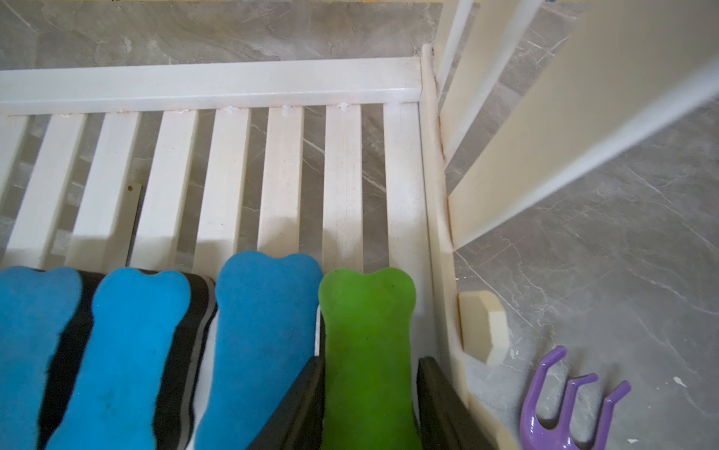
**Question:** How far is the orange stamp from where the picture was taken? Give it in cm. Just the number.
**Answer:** not in the image

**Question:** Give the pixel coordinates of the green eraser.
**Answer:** (367, 319)

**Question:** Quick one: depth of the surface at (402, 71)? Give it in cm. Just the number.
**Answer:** 13.8

